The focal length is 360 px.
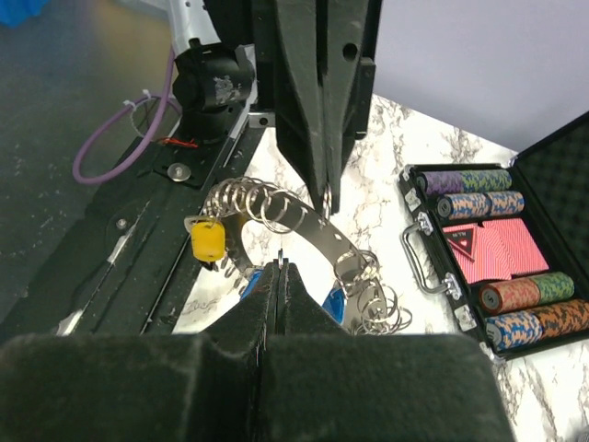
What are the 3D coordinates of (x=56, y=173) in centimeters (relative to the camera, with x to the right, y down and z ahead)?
(-29.7, -6.1, 44.3)

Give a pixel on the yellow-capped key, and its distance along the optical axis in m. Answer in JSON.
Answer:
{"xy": [208, 241], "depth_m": 0.208}

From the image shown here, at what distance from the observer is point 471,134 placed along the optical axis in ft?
2.317

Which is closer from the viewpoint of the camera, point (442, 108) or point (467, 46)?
point (467, 46)

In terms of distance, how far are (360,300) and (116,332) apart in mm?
297

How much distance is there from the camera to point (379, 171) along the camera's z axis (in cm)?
58.9

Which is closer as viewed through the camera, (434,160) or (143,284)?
(143,284)

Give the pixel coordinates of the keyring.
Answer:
[308,226]

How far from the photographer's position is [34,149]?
0.452 metres

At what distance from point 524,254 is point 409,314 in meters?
0.218

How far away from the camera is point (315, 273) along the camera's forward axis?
0.463m

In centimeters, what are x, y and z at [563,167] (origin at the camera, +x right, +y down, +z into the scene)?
(42.6, -8.9, 57.0)

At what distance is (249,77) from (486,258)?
1.323 ft

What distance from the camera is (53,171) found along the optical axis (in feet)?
1.454

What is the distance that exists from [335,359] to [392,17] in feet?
2.298

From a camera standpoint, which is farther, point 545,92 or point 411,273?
point 545,92

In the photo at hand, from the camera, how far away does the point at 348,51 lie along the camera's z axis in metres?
0.186

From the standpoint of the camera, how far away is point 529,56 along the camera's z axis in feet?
1.992

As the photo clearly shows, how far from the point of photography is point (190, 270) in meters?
0.427
